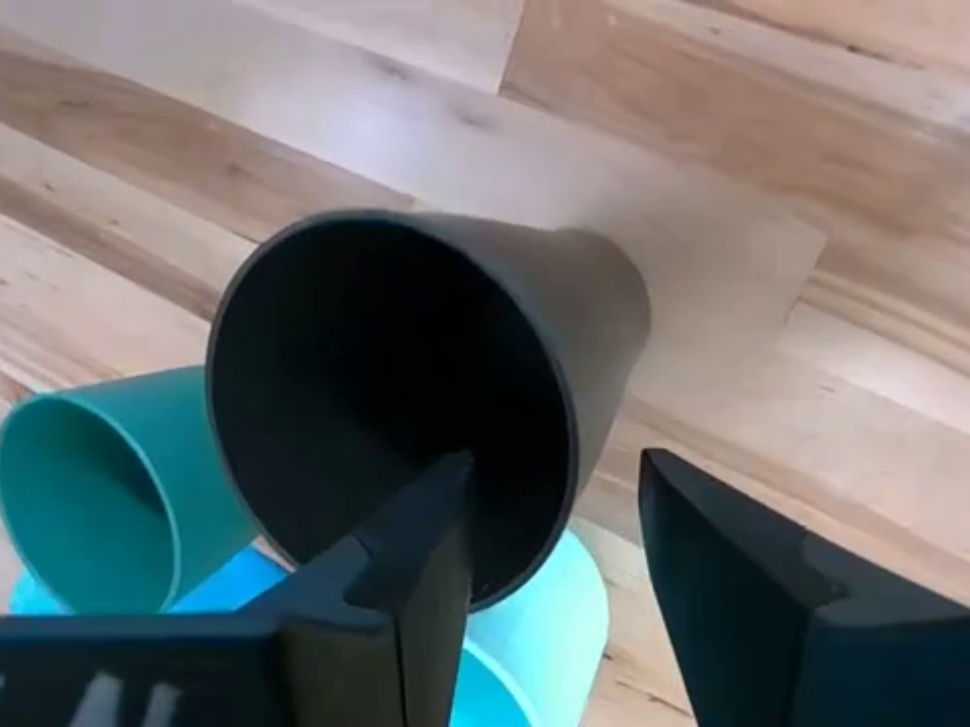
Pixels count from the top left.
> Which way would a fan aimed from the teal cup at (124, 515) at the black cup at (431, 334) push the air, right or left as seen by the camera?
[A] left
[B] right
B
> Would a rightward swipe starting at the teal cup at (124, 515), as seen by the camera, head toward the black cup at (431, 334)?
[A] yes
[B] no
A
